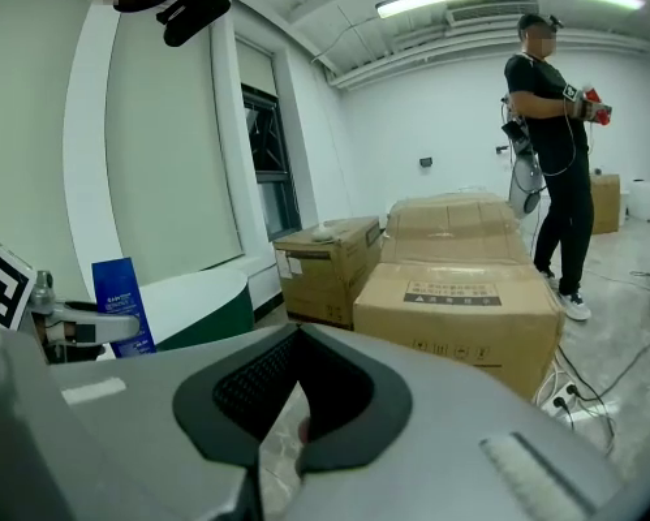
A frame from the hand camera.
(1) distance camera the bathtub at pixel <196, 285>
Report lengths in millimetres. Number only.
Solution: 701
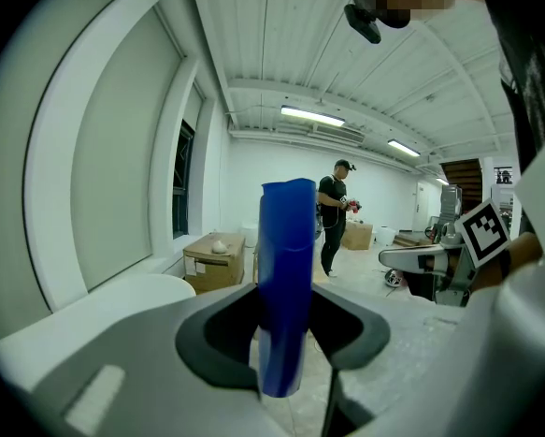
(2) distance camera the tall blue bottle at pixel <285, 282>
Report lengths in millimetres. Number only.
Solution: 87
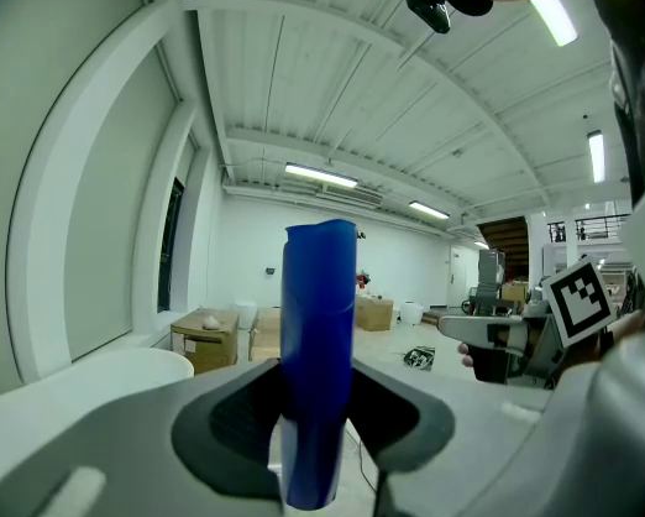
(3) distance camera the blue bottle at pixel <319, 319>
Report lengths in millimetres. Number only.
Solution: 83
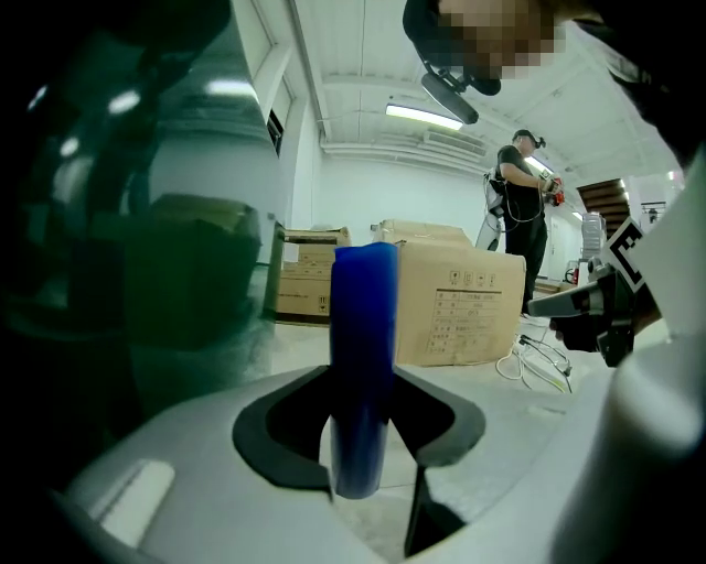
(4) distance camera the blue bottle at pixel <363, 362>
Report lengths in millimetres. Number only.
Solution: 77
